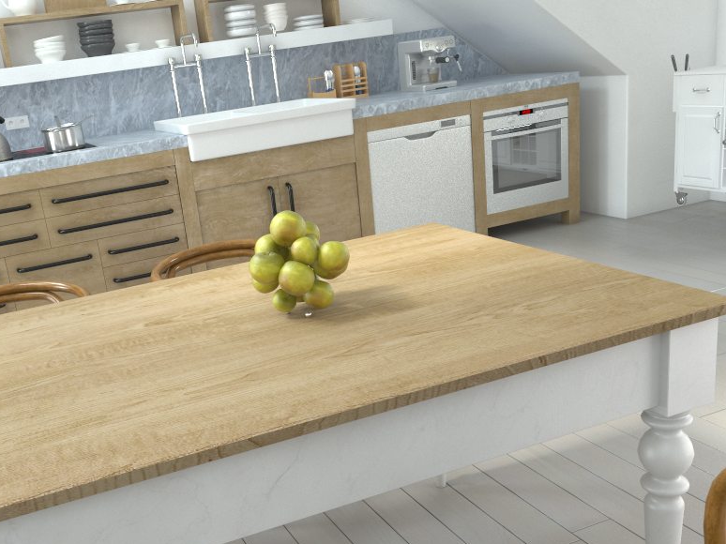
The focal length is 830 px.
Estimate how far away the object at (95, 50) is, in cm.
496.6
